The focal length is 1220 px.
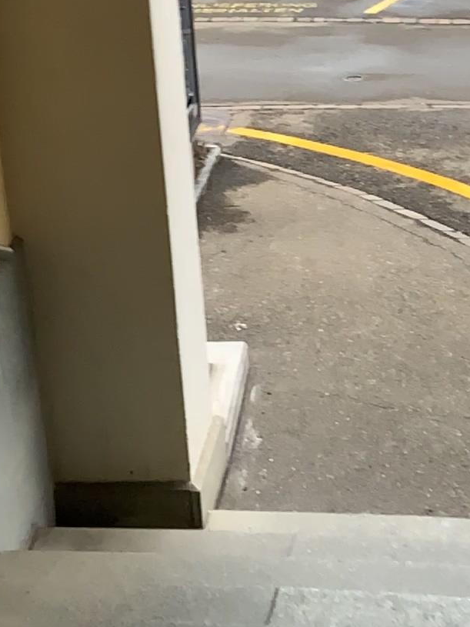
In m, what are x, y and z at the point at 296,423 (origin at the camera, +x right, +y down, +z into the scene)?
(0.23, 0.41, 4.62)

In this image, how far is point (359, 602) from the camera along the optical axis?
9.26ft

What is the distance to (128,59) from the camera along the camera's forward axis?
3387mm

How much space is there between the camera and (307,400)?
4.79 meters

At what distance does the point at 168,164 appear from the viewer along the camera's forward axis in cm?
352

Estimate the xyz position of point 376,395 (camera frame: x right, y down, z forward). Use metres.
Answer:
(0.55, 0.32, 4.80)

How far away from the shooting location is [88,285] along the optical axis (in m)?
3.66

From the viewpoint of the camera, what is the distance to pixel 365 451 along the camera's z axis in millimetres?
4409

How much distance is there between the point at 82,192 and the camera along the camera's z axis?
3555 mm

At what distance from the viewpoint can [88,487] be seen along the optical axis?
3.97 meters

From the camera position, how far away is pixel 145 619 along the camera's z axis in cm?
265
